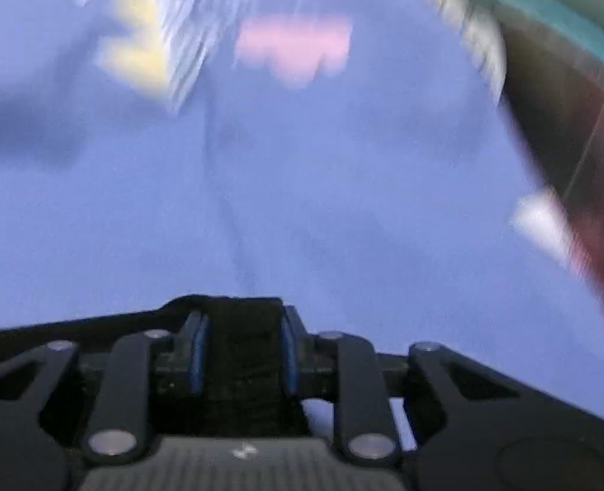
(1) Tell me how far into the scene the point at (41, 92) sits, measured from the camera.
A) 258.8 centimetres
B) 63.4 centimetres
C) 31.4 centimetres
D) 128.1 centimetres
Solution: C)
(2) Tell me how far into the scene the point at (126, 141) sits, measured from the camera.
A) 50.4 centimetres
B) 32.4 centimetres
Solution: B)
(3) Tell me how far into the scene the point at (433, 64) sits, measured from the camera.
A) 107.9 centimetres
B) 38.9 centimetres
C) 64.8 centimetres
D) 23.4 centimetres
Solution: B)
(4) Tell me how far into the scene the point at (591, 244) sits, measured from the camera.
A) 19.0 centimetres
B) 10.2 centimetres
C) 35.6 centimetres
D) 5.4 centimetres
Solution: C)
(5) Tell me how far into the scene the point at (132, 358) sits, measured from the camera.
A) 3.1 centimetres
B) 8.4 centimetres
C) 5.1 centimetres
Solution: B)
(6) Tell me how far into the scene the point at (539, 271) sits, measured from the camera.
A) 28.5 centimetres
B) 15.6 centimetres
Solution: A)
